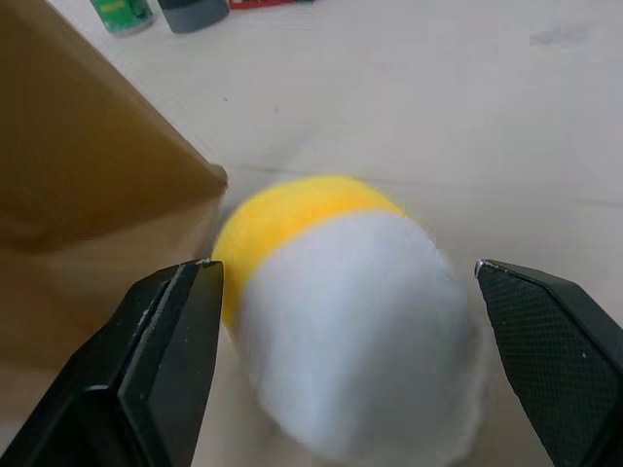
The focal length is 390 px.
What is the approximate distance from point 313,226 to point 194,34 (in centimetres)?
41.9

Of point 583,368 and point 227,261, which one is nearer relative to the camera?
point 583,368

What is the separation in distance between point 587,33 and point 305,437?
27.3cm

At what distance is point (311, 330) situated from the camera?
0.261 feet

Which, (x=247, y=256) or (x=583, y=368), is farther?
(x=247, y=256)

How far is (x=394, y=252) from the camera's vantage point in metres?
0.09

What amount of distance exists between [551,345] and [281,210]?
67 mm

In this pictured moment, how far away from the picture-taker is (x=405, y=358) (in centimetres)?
7.8

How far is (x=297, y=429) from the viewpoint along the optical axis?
0.08 meters

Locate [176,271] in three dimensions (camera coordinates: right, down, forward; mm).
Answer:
(-27, 7, 79)

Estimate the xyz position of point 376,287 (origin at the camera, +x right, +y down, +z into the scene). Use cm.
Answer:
(1.4, 1.1, 8.2)

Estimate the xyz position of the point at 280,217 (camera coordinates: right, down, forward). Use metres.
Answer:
(-0.007, -0.005, 0.102)

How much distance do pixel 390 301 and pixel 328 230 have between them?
0.02 metres

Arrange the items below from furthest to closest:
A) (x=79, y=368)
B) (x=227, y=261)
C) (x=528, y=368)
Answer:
1. (x=227, y=261)
2. (x=528, y=368)
3. (x=79, y=368)

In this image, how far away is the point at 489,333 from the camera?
107mm

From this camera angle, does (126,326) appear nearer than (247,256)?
Yes

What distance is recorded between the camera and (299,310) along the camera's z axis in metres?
0.08

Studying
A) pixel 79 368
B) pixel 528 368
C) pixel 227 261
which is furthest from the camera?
pixel 227 261

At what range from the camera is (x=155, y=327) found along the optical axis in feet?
0.20

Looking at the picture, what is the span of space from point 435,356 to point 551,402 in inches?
0.84

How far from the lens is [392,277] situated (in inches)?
3.28

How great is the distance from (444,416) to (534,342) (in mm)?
24

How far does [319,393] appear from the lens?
0.08 m
